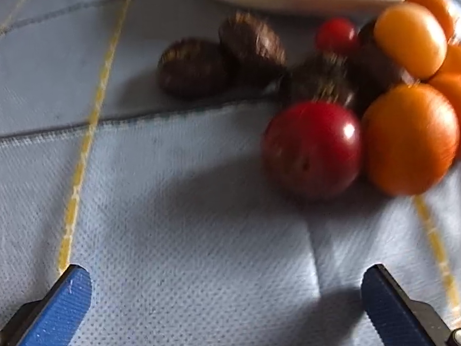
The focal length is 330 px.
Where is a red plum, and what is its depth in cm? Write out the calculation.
Position in the image: (313, 148)
Endpoints: (261, 151), (361, 151)
Span in pixels = 361 - 261 = 100 px
True span ≈ 3.8 cm
Distance from the camera = focal length * true span / span in pixels = 330 * 3.8 / 100 = 12.5 cm
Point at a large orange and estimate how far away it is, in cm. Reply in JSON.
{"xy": [411, 137], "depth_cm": 10.8}
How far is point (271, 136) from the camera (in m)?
0.12
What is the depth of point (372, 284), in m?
0.10
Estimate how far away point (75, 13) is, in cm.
26.2
